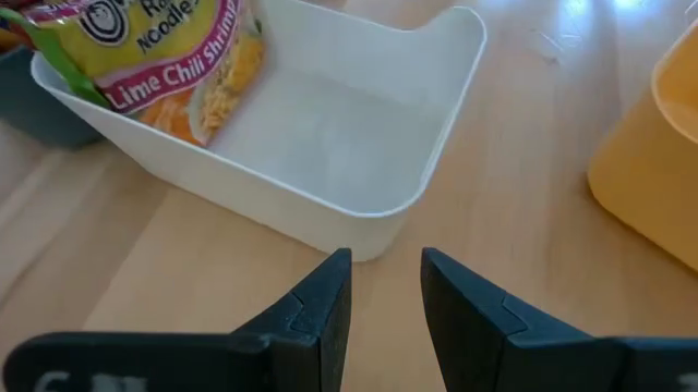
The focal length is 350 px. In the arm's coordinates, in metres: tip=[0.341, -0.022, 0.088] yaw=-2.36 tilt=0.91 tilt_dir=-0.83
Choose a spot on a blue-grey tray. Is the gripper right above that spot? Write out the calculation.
Blue-grey tray: at (44, 113)
Spot straight below the gripper: (363, 327)
Error right in the picture ~ -0.186 m
Error up in the picture ~ 0.109 m
Picture right, in the arm's axes = (cos(yaw), sin(yaw)) = (cos(-2.36), sin(-2.36)) = (-0.710, -0.704)
Picture up, in the arm's axes = (-sin(yaw), cos(yaw)) = (0.704, -0.710)
Move = error right * picture right + error up * picture up = -0.186 * (-0.710, -0.704) + 0.109 * (0.704, -0.710) = (0.209, 0.054) m
Target = tip + move = (0.341, -0.022) + (0.209, 0.054) = (0.550, 0.032) m
Distance to move = sqrt(0.209**2 + 0.054**2) = 0.216 m
Lined up (within 0.02 m)? 0.216 >= 0.02, so no
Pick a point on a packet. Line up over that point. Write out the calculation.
Packet: at (165, 59)
Spot straight below the gripper: (363, 327)
Error right in the picture ~ -0.107 m
Error up in the picture ~ 0.119 m
Picture right, in the arm's axes = (cos(yaw), sin(yaw)) = (cos(-2.36), sin(-2.36)) = (-0.710, -0.704)
Picture up, in the arm's axes = (-sin(yaw), cos(yaw)) = (0.704, -0.710)
Move = error right * picture right + error up * picture up = -0.107 * (-0.710, -0.704) + 0.119 * (0.704, -0.710) = (0.160, -0.009) m
Target = tip + move = (0.341, -0.022) + (0.160, -0.009) = (0.501, -0.031) m
Distance to move = sqrt(0.160**2 + (-0.009)**2) = 0.160 m
Already lined up (within 0.02 m)? 0.160 >= 0.02, so no
